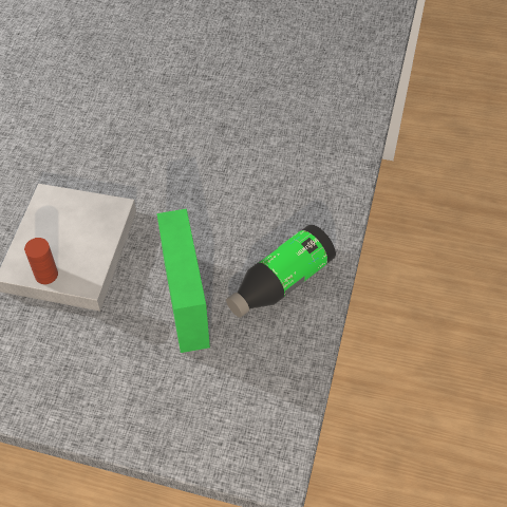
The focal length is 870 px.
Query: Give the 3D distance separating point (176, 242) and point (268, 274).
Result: 0.13 meters
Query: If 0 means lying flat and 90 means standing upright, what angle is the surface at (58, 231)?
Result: 0 deg
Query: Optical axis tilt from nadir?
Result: 35 deg
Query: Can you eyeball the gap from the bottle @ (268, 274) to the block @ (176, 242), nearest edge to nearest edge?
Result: 0.03 meters
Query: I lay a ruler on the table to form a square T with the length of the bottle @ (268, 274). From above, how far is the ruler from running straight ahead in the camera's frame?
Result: 42 deg
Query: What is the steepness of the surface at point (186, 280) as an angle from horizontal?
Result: 0 deg
